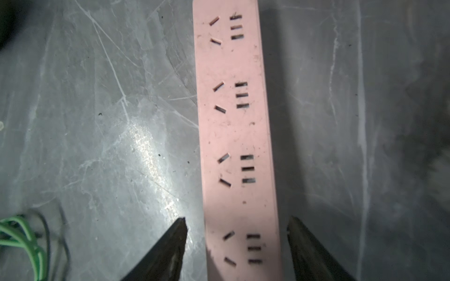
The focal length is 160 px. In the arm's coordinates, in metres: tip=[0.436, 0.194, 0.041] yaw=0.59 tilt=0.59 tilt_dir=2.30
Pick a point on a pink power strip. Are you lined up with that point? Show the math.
Pink power strip: pixel (236, 122)
Going straight down, the gripper lands at: (233, 226)
Offset right in the image ≈ 0.002 m
Offset up in the image ≈ 0.057 m
Image right, in the arm's axes = (cos(yaw), sin(yaw)) = (cos(0.59), sin(0.59)) = (0.831, 0.556)
Image up, in the arm's axes = (-sin(yaw), cos(yaw)) = (-0.556, 0.831)
Move = offset right · image right + offset up · image up = 0.002 · (0.831, 0.556) + 0.057 · (-0.556, 0.831) = (-0.030, 0.048) m
New position = tip + move = (0.436, 0.194) + (-0.030, 0.048) = (0.406, 0.242) m
Distance to move = √((-0.030)² + 0.048²) = 0.057 m
Lined up (within 0.02 m)? 0.057 ≥ 0.02, so no
